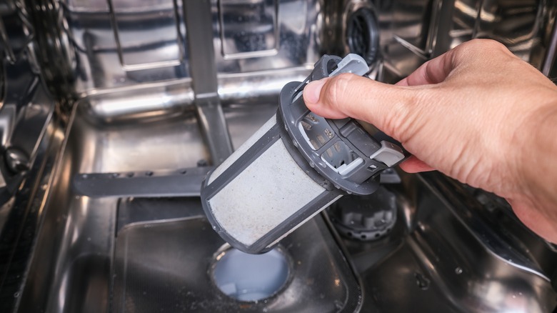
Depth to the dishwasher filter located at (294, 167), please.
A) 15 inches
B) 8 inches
A)

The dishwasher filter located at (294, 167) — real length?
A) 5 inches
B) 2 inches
A)

